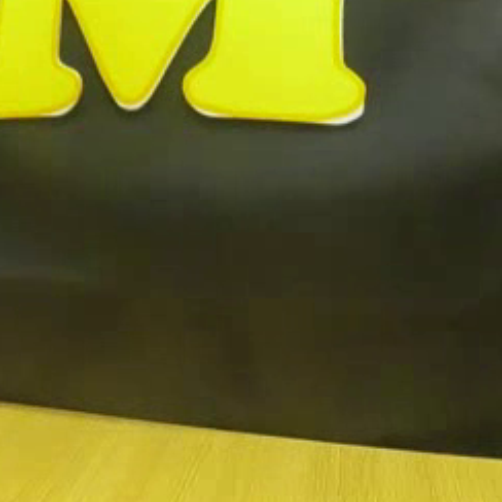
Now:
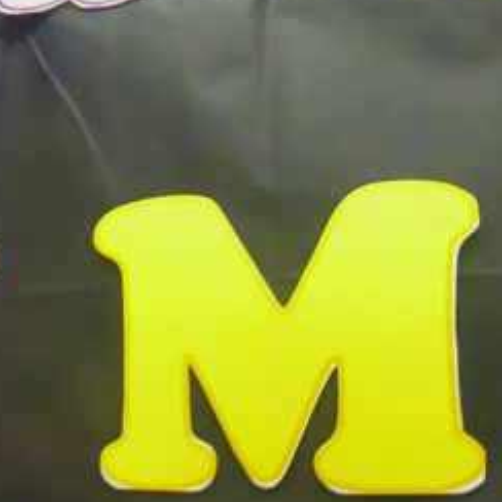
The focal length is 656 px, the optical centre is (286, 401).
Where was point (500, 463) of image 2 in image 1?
[381, 100]
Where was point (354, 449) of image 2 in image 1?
[226, 72]
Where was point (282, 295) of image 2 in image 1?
out of view
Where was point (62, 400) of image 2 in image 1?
out of view
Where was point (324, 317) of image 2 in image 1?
out of view
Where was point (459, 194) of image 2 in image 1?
out of view
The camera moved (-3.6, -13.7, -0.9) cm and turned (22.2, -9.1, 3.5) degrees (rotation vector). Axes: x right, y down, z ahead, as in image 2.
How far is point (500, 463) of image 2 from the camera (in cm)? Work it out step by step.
Match in image 1: (381, 100)
Lens distortion: too large to triangulate
Depth by eye ≈ 53.2 cm
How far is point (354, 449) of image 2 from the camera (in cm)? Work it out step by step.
Match in image 1: (226, 72)
Lens distortion: too large to triangulate
Depth by eye ≈ 55.5 cm
